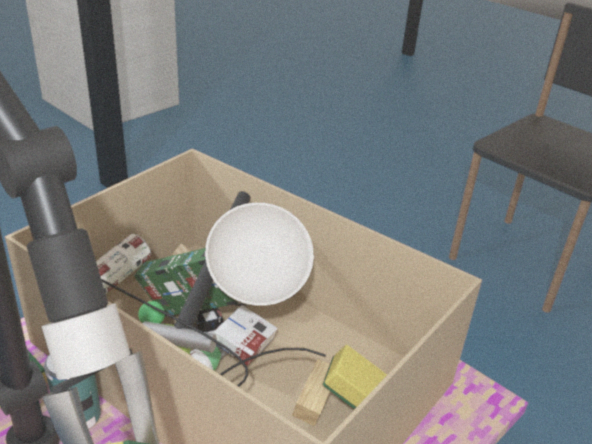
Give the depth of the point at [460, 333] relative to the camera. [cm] 102.2 cm.
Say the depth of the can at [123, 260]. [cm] 112.5 cm.
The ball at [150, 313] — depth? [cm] 101.3 cm.
